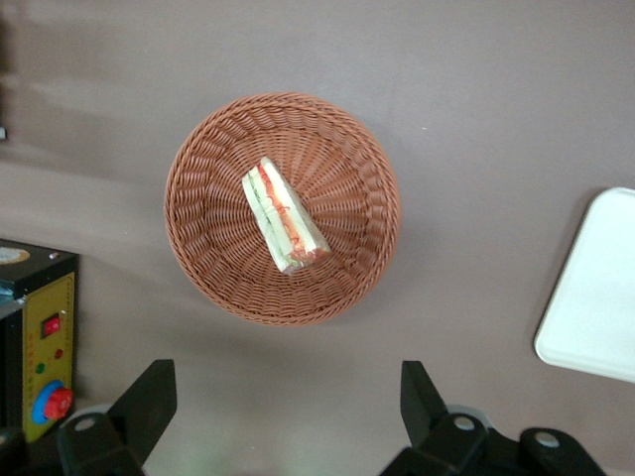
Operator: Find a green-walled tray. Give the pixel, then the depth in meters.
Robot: Green-walled tray not found.
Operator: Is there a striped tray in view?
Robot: Nope.
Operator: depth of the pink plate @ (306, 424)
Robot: Not in this picture.
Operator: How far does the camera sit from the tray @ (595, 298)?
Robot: About 0.544 metres.
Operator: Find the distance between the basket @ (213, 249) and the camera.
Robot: About 0.534 metres.
